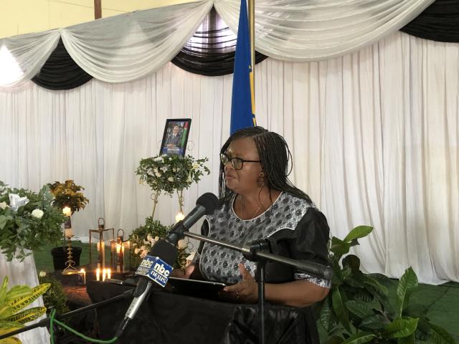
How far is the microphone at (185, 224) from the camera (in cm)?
149.0
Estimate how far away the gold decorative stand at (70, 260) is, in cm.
485.5
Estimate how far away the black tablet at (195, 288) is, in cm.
181.6
